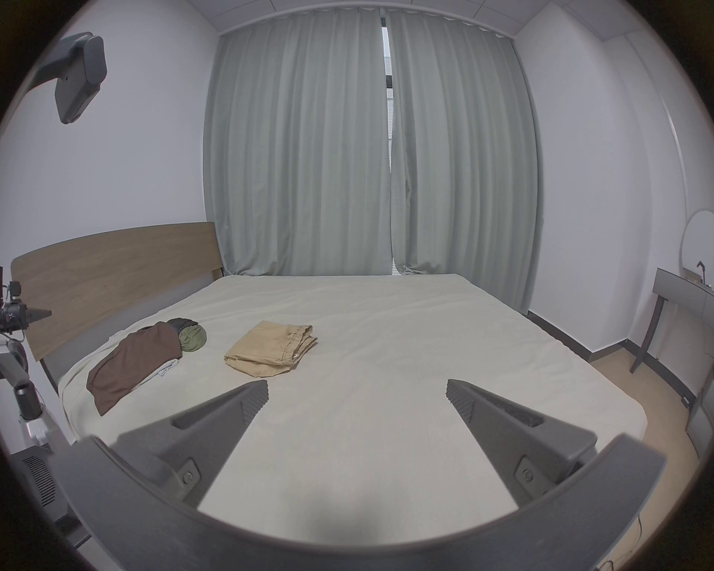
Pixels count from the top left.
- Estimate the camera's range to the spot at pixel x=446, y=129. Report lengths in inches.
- Somewhere near 42.4 inches.
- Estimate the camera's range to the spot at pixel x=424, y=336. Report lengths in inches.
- Somewhere near 25.3 inches.
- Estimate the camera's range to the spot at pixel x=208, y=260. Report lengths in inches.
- Somewhere near 51.1 inches.
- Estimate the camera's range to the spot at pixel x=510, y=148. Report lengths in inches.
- Somewhere near 41.8 inches.
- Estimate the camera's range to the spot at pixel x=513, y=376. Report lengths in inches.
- Somewhere near 15.9 inches.
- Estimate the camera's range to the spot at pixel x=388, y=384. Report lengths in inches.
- Somewhere near 17.2 inches.
